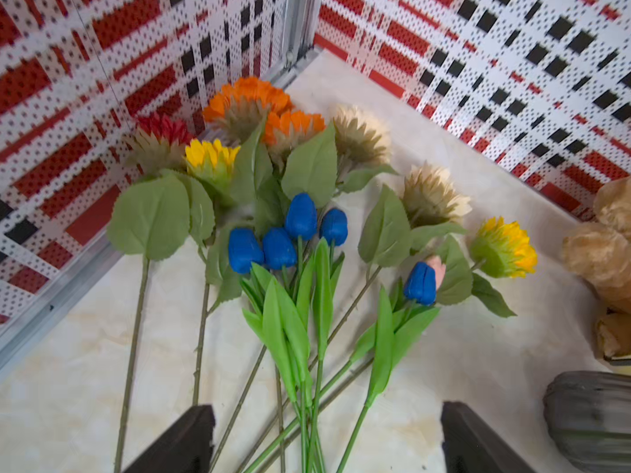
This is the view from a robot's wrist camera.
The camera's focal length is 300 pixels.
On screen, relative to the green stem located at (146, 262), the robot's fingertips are lower.
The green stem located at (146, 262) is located 271 millimetres from the end effector's fingertips.
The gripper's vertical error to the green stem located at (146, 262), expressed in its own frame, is 55 millimetres down.
